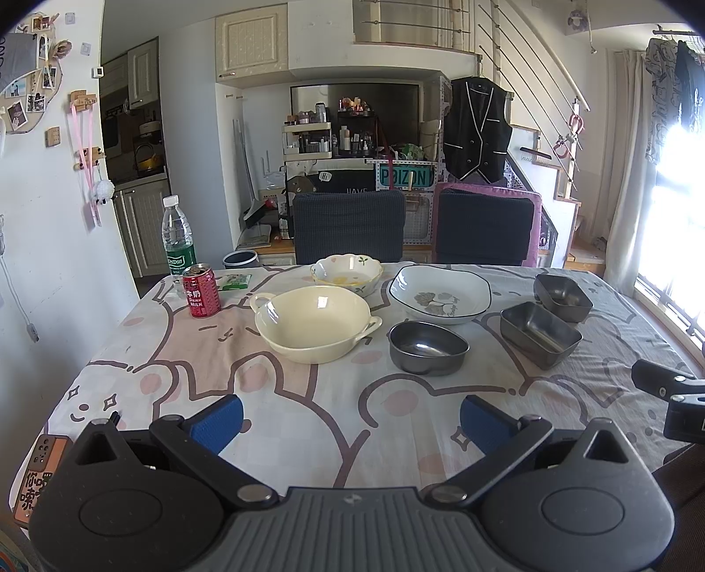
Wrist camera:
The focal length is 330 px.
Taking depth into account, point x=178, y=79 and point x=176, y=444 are 247.2 centimetres apart.
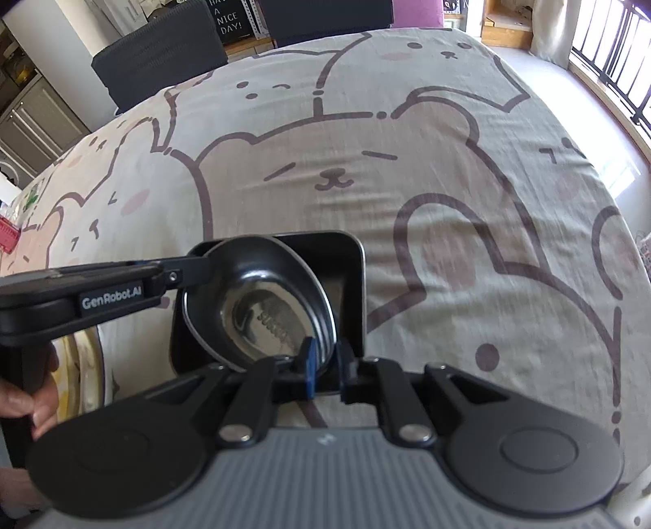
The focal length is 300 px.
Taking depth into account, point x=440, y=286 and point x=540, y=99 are 34.2 centimetres apart.
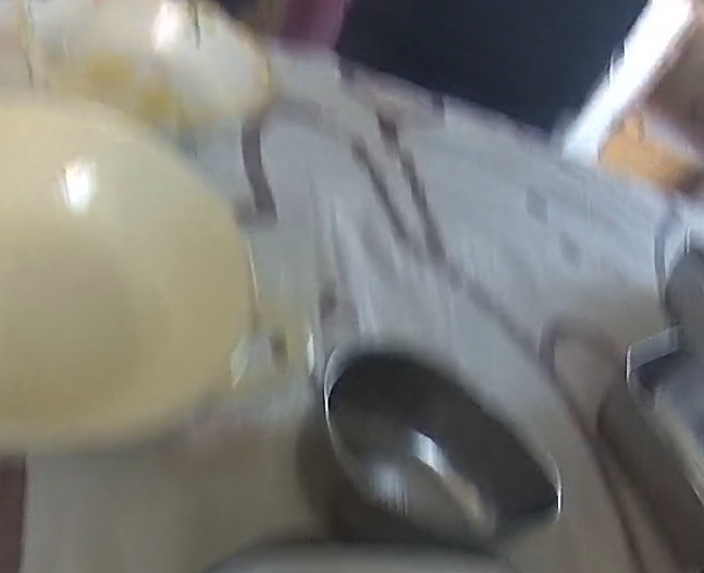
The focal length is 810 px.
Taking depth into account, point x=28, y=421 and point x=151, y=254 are 10.0 centimetres apart.
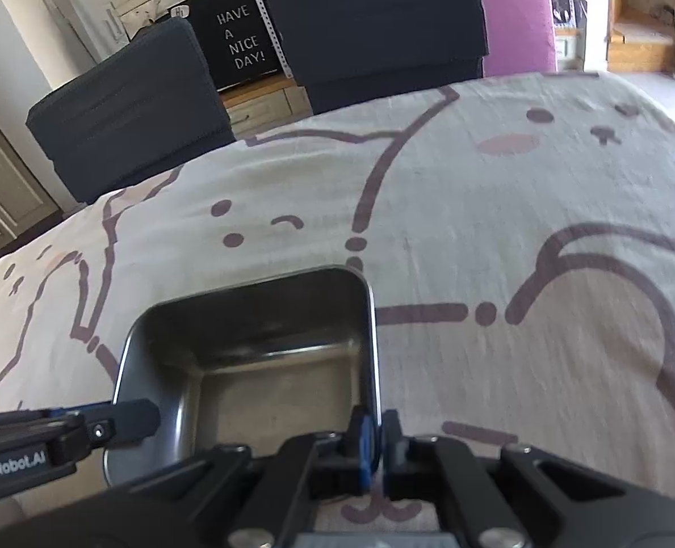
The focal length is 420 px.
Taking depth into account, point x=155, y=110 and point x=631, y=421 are 83.6 centimetres apart.
